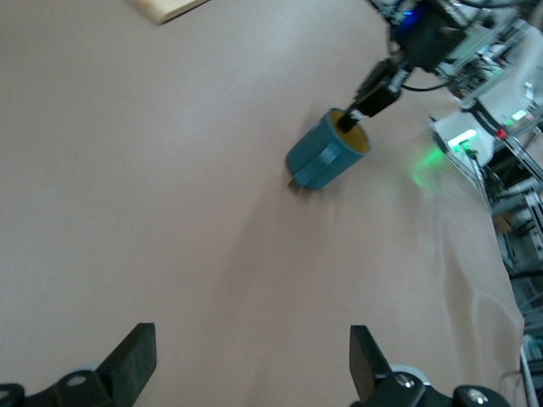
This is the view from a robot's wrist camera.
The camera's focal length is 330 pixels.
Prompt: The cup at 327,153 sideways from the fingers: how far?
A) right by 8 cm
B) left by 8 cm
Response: A

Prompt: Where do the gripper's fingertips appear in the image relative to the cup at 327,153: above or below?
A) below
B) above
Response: A

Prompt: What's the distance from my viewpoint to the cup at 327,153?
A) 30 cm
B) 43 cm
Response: B

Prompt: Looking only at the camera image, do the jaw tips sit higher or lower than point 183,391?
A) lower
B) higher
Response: B

